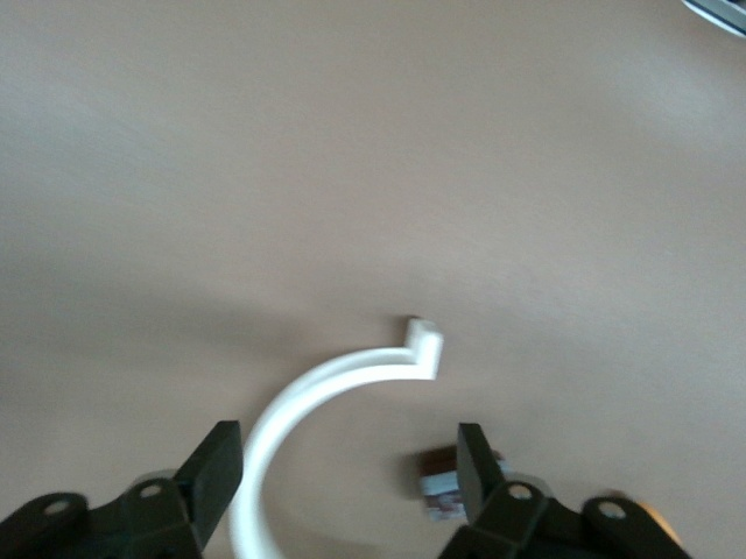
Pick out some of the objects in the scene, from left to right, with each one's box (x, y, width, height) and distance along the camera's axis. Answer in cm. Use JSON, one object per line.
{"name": "white curved plastic piece", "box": [230, 319, 213, 240], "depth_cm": 22.6}
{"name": "small printed box", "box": [418, 446, 89, 75], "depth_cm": 24.3}

